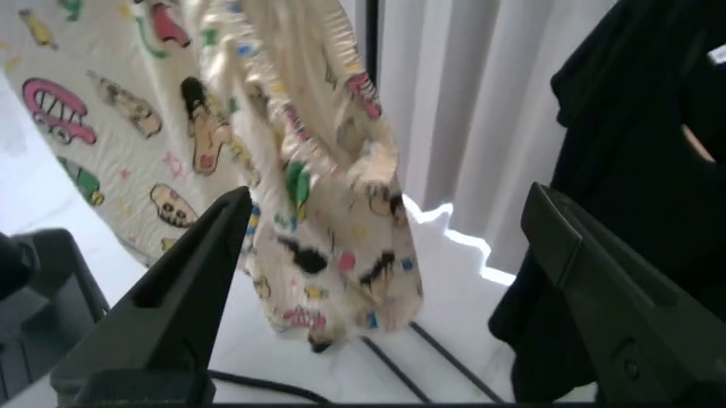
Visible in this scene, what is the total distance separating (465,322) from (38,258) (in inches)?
41.01

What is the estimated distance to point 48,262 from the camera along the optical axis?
1.321 feet

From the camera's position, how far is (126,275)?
1.27m

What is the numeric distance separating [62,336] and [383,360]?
2.840ft

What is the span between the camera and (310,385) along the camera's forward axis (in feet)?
3.40

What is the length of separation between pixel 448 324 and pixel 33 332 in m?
1.00

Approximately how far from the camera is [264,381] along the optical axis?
1.04 m

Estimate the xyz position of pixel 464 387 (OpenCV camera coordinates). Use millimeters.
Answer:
(283, 503, 997)

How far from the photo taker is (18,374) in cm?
33.0

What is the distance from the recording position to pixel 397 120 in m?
1.21

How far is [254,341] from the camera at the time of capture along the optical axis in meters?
1.12

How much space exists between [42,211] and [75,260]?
150.7 cm

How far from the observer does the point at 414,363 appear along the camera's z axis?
1058mm

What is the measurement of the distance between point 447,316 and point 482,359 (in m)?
0.16

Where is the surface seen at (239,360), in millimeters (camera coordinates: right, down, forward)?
(-361, 469, 1084)

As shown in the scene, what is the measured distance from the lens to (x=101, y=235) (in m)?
1.41

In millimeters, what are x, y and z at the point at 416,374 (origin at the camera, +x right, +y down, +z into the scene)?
(158, 485, 1034)
